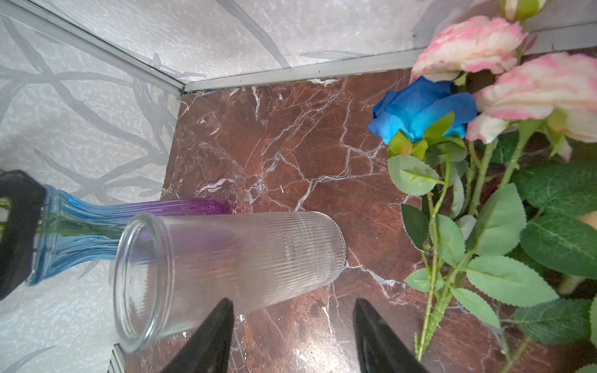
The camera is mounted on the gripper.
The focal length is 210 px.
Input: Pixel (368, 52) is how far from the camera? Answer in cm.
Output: 27.5 cm
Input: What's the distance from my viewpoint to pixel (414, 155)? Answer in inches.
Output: 7.0 in
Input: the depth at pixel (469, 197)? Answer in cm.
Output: 18.1 cm
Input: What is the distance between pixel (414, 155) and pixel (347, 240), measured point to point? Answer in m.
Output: 0.117 m
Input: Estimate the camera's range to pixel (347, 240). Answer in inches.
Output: 9.8 in
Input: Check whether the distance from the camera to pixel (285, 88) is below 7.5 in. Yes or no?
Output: no
